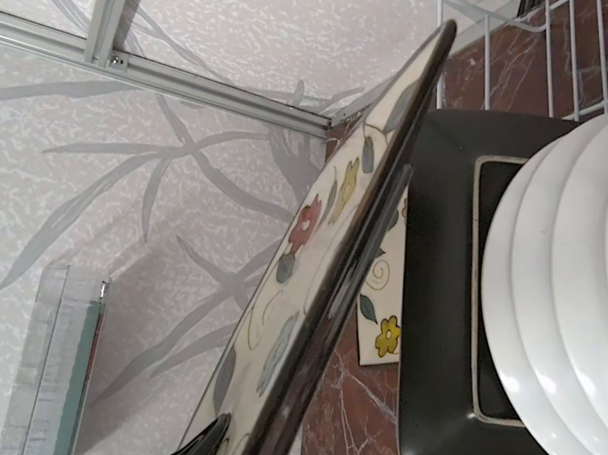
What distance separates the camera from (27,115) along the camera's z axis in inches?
29.10

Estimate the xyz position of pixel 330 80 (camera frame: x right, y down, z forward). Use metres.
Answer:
(0.043, -0.224, 0.803)

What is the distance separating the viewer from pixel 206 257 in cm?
83.7

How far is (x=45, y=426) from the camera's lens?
684mm

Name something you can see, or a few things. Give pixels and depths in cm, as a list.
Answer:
- black-backed square plate (441, 305): 28.0 cm

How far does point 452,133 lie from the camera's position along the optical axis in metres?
0.299

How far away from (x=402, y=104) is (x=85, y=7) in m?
0.653

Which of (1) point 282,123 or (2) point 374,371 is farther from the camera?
(1) point 282,123

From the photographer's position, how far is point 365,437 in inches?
25.97

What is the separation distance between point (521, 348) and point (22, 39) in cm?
76.1

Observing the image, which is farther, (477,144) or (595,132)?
(477,144)

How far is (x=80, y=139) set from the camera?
76.8cm

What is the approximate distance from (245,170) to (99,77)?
26.5cm

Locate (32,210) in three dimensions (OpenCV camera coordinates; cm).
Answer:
(-38.0, -2.5, 73.2)

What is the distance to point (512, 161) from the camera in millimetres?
290

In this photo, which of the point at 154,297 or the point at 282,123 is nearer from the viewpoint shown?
the point at 154,297

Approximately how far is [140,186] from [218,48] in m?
0.234

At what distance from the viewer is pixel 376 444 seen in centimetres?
63.8
